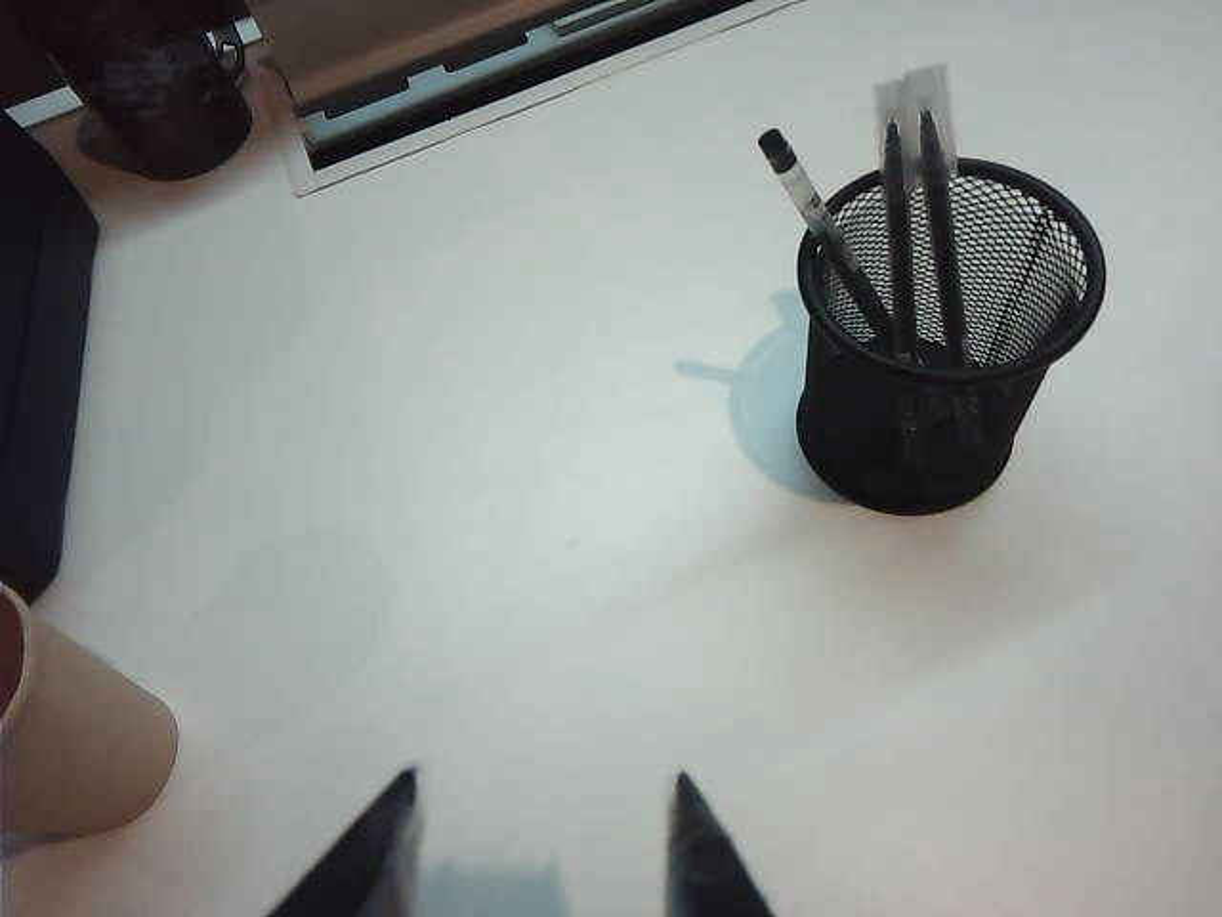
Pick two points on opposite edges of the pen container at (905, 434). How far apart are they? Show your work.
Physical span: about 12.8 cm
Opposite edges: (825, 482), (1014, 170)
Span in pixels = sqrt((1014 - 825)^2 + (482 - 170)^2) = 365 px
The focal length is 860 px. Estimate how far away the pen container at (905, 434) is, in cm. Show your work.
Distance from the camera = focal length * physical span / span in pixels = 860 * 12.8 / 365 = 30.2 cm
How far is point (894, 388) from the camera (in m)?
0.264
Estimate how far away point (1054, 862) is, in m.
0.270
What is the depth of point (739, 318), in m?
0.391
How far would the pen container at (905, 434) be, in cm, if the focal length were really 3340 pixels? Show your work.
Distance from the camera = focal length * physical span / span in pixels = 3340 * 12.8 / 365 = 117.1 cm
